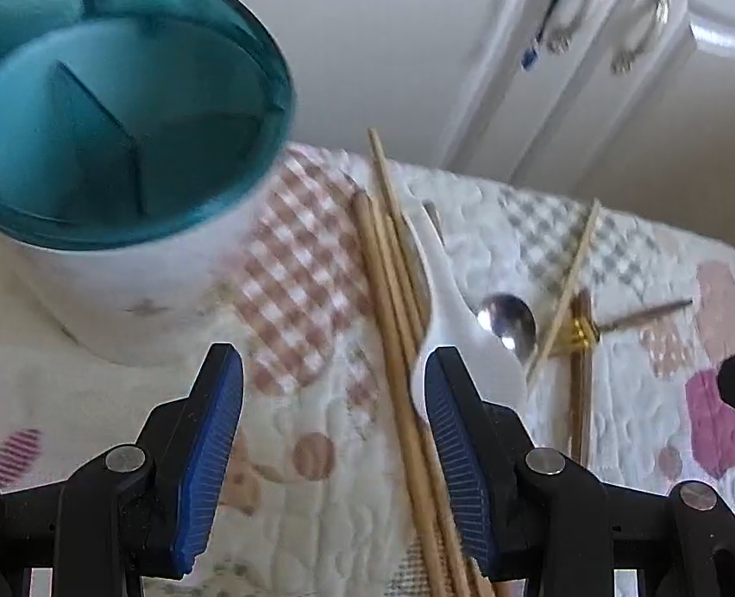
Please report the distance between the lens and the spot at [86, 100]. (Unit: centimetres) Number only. 17.8
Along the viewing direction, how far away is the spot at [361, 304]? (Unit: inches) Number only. 10.6
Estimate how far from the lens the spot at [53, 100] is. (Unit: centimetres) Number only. 16.9
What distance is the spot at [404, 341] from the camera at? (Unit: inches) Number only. 10.2
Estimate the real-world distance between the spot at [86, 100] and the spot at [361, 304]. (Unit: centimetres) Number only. 16.2
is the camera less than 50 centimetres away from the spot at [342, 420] Yes.
